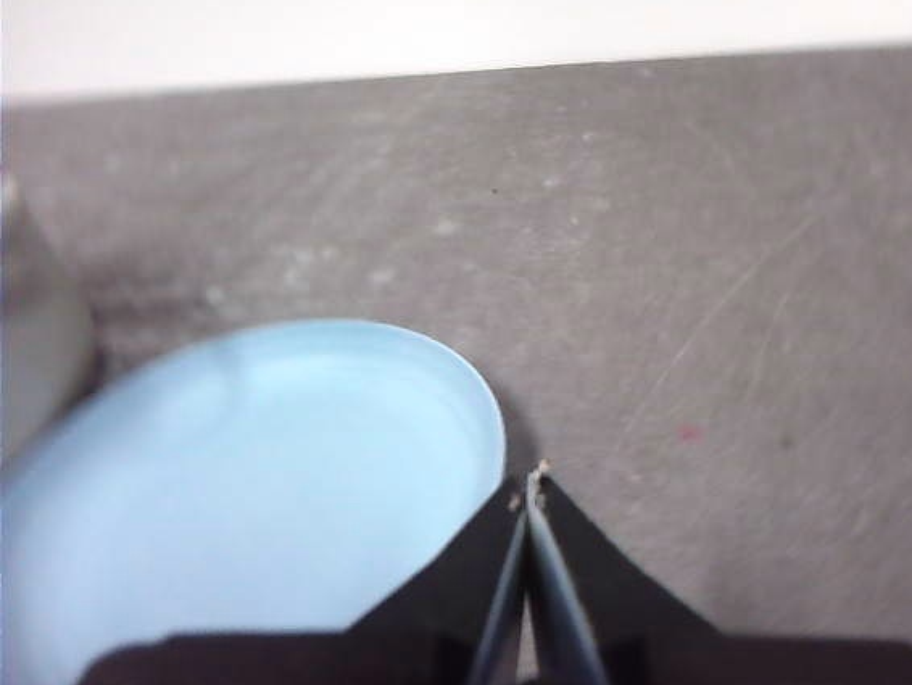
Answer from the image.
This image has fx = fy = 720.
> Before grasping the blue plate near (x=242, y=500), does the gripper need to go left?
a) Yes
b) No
a)
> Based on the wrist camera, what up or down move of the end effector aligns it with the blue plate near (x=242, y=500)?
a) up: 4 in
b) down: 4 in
b)
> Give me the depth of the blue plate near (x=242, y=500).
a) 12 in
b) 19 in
a)
